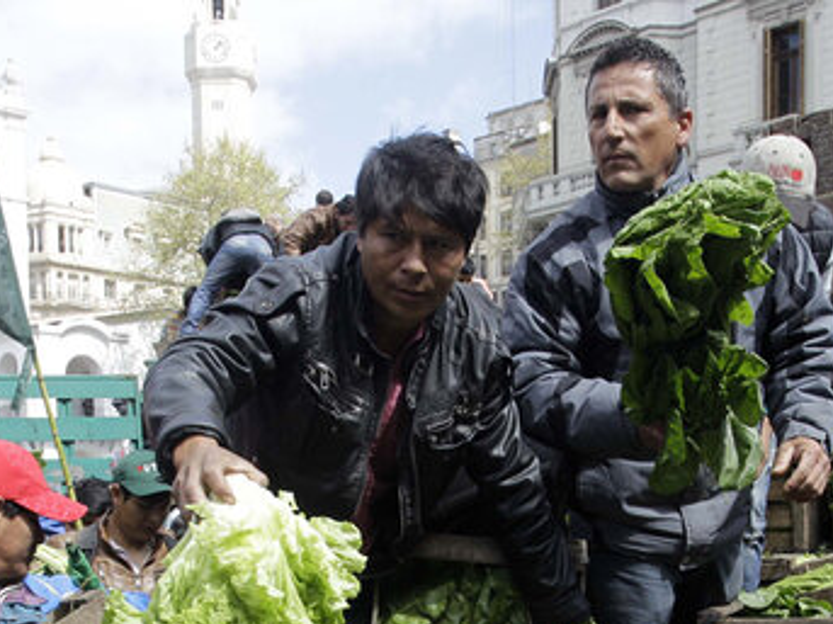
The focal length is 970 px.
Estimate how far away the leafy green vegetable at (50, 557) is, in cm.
575.8
